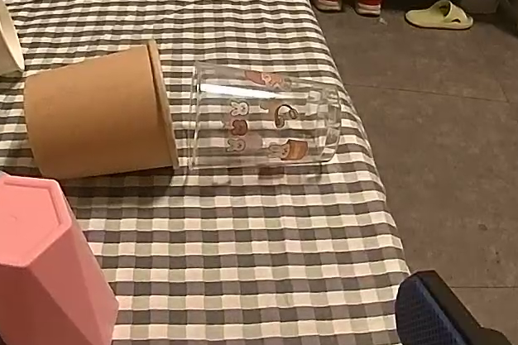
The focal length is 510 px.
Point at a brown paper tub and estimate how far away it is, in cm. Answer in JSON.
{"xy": [104, 110], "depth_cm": 30.0}
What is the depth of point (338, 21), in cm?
150.4
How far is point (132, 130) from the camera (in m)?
0.302
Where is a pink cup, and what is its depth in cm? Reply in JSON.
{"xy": [42, 275], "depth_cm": 19.3}
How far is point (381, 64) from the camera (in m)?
1.334
